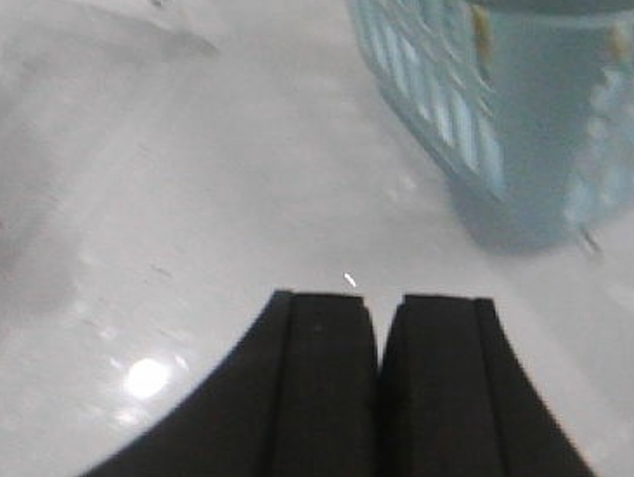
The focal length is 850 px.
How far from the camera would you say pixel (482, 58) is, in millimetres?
about 308 millimetres
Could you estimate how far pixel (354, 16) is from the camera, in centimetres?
about 43.1 centimetres
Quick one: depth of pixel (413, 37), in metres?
about 0.362 metres
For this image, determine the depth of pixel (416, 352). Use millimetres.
about 101 millimetres
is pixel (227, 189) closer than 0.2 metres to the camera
no
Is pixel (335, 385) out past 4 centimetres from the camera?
yes
